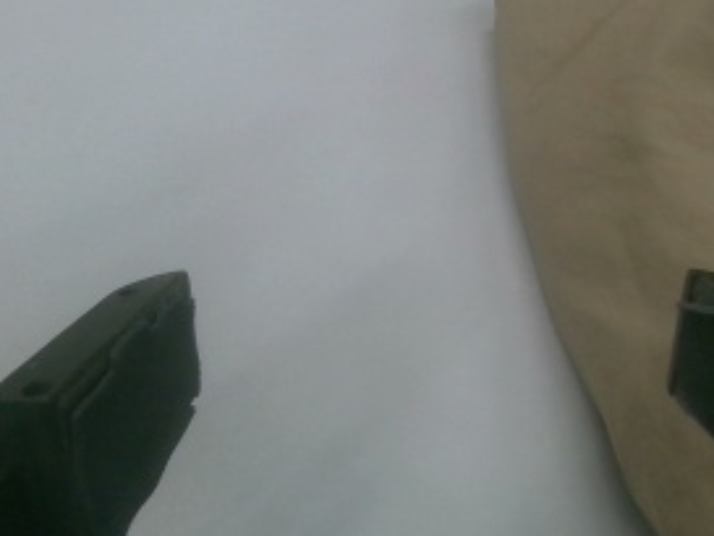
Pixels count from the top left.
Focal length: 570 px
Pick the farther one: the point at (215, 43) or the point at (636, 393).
the point at (215, 43)
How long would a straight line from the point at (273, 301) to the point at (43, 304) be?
approx. 7 centimetres
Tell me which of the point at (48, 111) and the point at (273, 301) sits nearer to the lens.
the point at (273, 301)
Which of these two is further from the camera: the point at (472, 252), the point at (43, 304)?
the point at (472, 252)
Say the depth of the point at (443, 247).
approx. 22 centimetres
